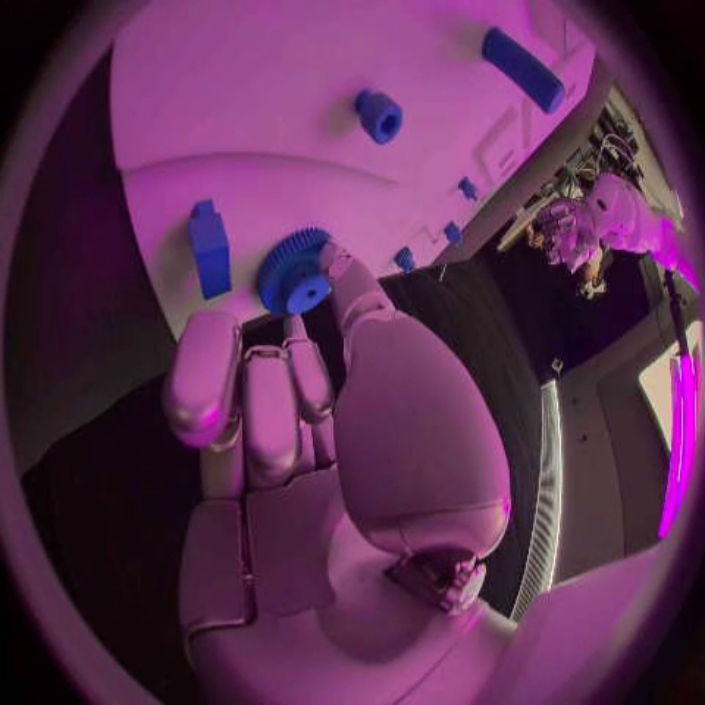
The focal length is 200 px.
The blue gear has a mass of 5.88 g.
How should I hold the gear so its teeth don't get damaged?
Pinch it lightly by the central hub.
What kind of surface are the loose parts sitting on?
They're on a smooth, light-coloured board that looks pink under the lighting.
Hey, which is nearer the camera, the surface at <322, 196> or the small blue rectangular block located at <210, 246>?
The small blue rectangular block located at <210, 246>.
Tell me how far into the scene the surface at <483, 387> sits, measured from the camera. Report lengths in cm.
96.8 centimetres.
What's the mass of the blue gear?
The blue gear's mass is 5.88 g.
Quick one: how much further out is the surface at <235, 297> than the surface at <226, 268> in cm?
5.5 centimetres.
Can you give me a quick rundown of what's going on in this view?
A robot hand is reaching toward a blue gear at the edge of a light-coloured board, with its thumb right by the gear. Several other blue parts are spread over the board, including a rod, a rectangular block and a piece with a hole in it. Some cluttered equipment is visible off to the right, and everything has a pink-purple tint.
